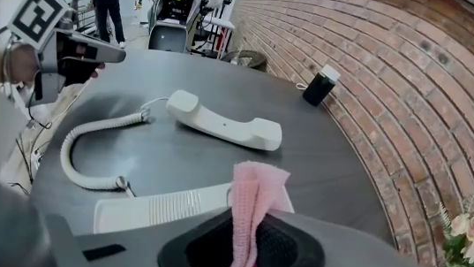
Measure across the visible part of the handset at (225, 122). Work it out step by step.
Physical span ≈ 19.4 cm
Edge pixels: (167, 102), (280, 142)
Span in pixels = √((280 − 167)² + (142 − 102)²) = 120 px
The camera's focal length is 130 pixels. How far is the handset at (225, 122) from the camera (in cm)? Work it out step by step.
Distance from the camera = focal length × physical span ÷ span in pixels = 130 × 19.4 ÷ 120 = 21.0 cm
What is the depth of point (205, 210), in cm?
11.0
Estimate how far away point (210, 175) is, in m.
0.187
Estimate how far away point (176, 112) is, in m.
0.193
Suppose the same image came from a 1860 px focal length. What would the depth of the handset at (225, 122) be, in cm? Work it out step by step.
Distance from the camera = focal length × physical span ÷ span in pixels = 1860 × 19.4 ÷ 120 = 300.7 cm
